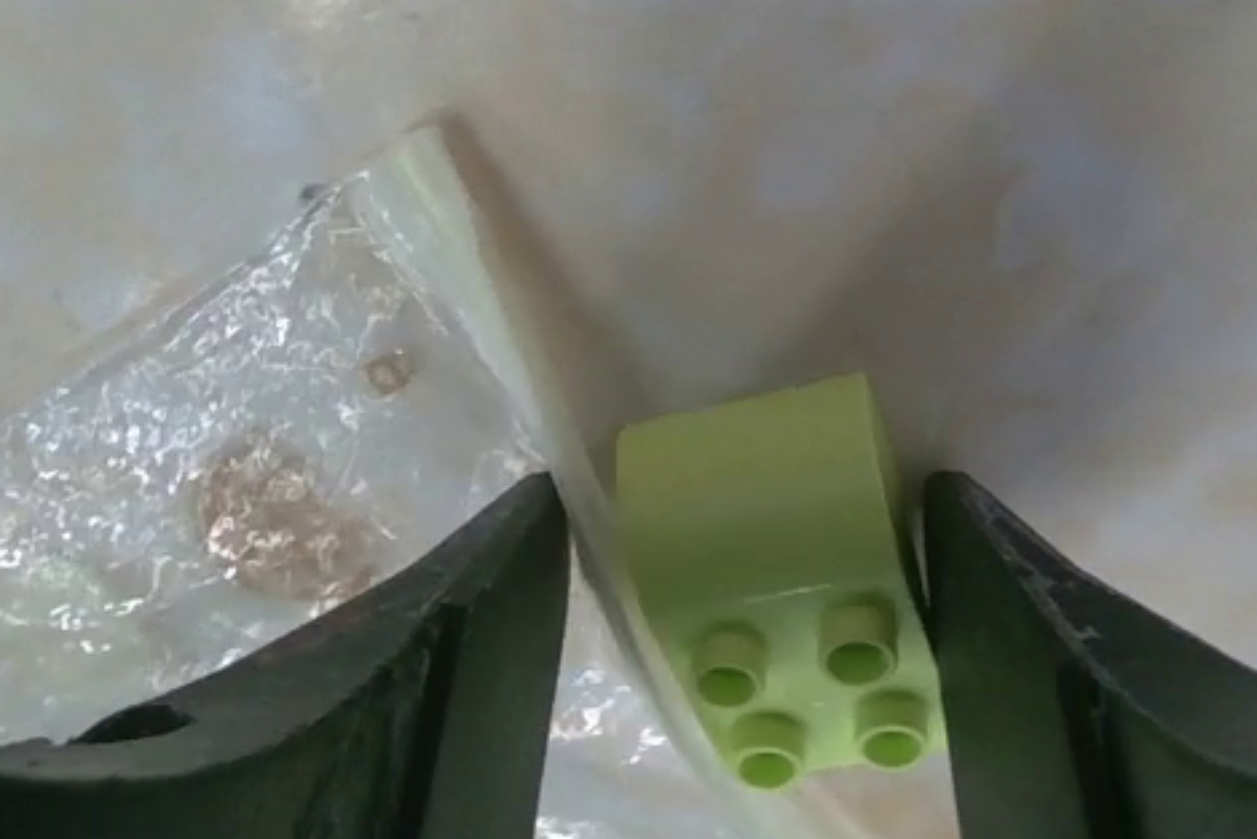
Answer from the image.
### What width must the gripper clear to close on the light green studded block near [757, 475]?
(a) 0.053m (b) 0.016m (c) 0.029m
(c)

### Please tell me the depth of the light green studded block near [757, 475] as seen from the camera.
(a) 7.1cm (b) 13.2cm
(b)

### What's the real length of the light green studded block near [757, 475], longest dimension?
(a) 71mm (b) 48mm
(b)

